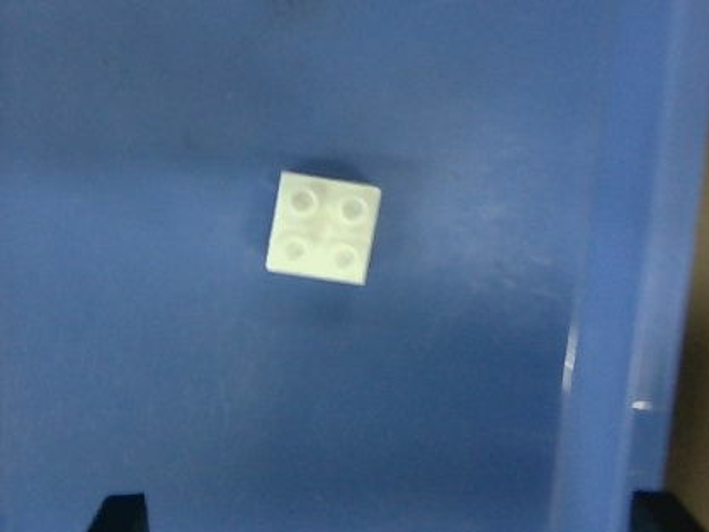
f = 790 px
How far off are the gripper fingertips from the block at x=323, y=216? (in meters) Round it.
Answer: 0.10 m
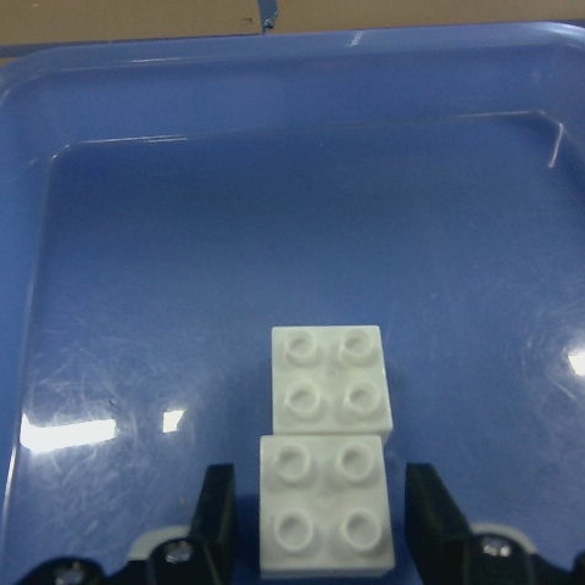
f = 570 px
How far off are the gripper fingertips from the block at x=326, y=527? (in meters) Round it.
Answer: 0.02 m
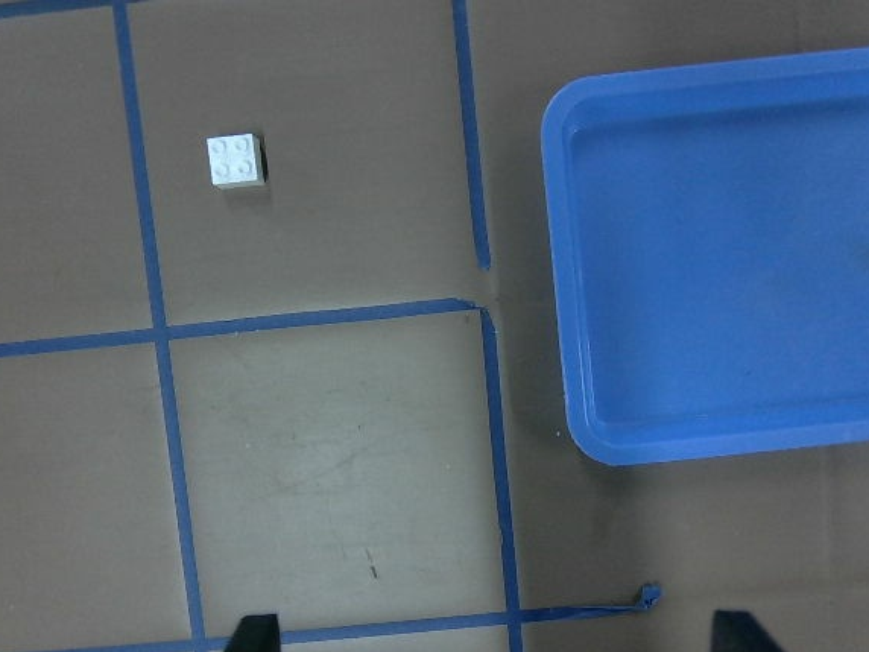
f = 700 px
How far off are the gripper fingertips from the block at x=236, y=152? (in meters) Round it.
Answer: 0.42 m
